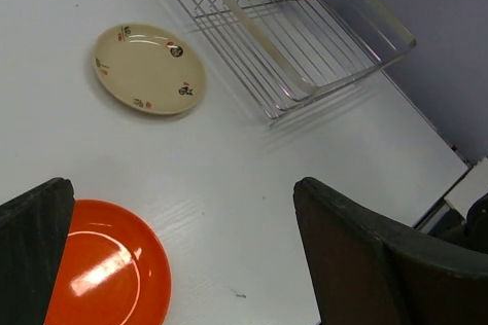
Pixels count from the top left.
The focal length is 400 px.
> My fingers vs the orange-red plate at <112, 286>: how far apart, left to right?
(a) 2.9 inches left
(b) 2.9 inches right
(a) 2.9 inches left
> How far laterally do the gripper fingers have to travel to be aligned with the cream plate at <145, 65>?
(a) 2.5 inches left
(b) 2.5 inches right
(a) 2.5 inches left
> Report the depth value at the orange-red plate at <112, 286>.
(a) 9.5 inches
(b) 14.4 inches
(b) 14.4 inches
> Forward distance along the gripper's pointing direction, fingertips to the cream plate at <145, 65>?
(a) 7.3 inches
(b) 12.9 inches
(b) 12.9 inches
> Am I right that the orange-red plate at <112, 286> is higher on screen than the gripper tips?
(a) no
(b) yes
(a) no
